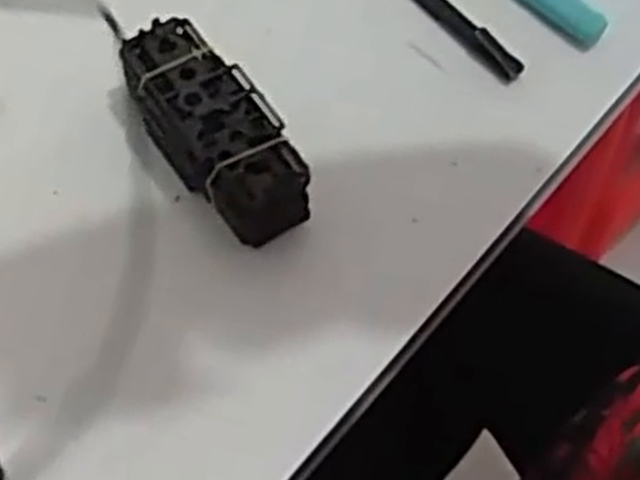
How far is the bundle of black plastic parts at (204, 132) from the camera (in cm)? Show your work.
Endpoints: (140, 30), (288, 231)
Physical size: about 12.5 cm
Apparent size = sqrt((288 - 140)^2 + (231 - 30)^2) = 250 px
Focal length: about 1000 px
Depth = focal length * physical size / apparent size = 1000 * 12.5 / 250 = 50.0 cm
